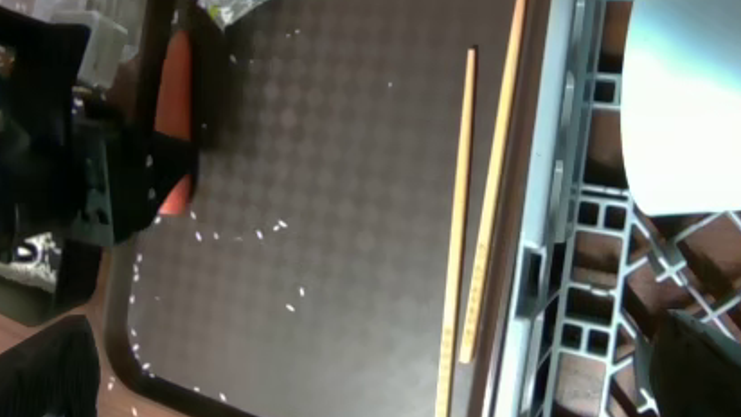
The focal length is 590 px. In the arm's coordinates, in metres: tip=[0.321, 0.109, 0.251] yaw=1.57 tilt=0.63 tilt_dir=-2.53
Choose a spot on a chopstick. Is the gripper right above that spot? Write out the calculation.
Chopstick: at (468, 344)
Going straight down, the gripper lands at: (535, 259)
Error right in the picture ~ -0.052 m
Error up in the picture ~ -0.061 m
Picture right, in the arm's axes = (cos(yaw), sin(yaw)) = (cos(1.57), sin(1.57)) = (0.001, 1.000)
Picture up, in the arm's axes = (-sin(yaw), cos(yaw)) = (-1.000, 0.001)
Move = error right * picture right + error up * picture up = -0.052 * (0.001, 1.000) + (-0.061) * (-1.000, 0.001) = (0.061, -0.052) m
Target = tip + move = (0.321, 0.109) + (0.061, -0.052) = (0.382, 0.057) m
Length of the move = sqrt(0.061**2 + (-0.052)**2) = 0.080 m
Lined up (within 0.02 m)? 0.080 >= 0.02, so no
